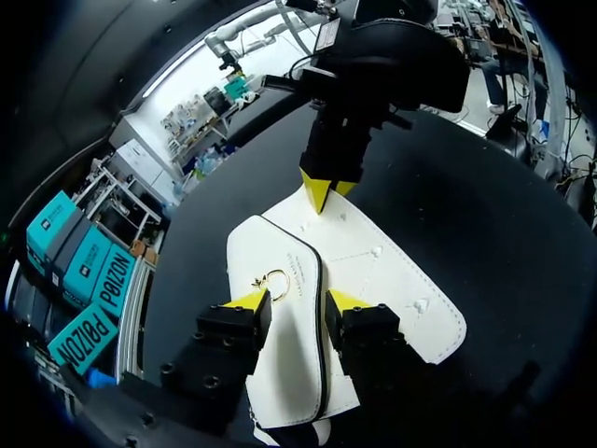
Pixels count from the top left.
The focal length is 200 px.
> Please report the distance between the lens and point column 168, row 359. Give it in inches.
around 8.4 inches
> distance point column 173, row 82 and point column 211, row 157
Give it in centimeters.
around 220.1 centimeters
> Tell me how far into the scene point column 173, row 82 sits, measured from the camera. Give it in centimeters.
around 286.0 centimeters
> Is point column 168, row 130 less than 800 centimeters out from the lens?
yep
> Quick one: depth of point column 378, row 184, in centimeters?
around 21.2 centimeters
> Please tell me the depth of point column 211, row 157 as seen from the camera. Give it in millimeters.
around 3378 millimeters
